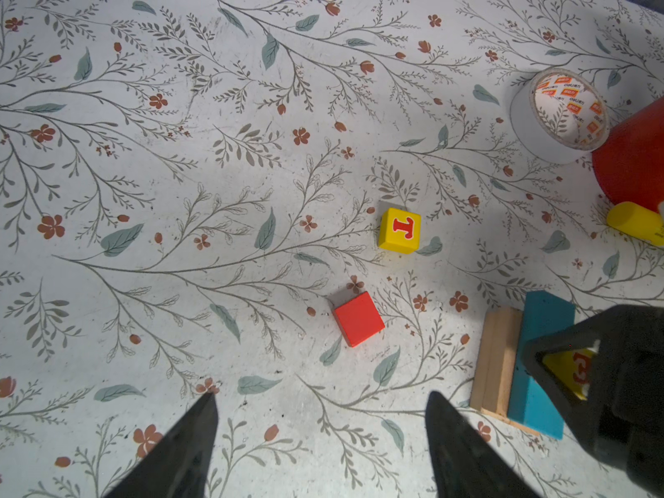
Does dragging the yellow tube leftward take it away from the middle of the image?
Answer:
No
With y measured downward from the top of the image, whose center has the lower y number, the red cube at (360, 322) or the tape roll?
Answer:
The tape roll
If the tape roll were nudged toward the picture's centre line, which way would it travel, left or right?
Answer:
Left
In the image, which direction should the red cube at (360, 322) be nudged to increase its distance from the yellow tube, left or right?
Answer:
Left
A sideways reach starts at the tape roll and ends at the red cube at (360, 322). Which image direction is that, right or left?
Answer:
Left
